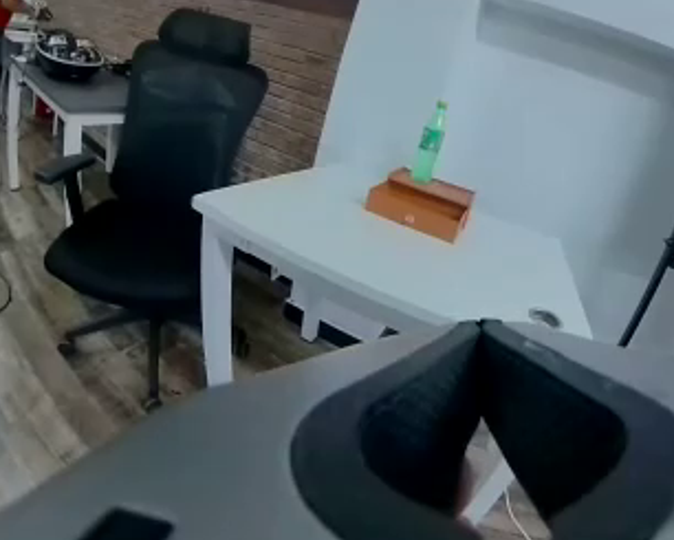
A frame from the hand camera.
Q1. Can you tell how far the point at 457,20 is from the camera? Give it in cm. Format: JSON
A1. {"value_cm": 78}

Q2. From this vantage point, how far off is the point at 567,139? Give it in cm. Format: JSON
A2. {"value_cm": 89}

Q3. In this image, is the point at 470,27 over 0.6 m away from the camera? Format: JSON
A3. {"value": true}

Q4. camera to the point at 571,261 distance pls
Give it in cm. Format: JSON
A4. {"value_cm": 106}

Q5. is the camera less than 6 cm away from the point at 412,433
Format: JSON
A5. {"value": false}

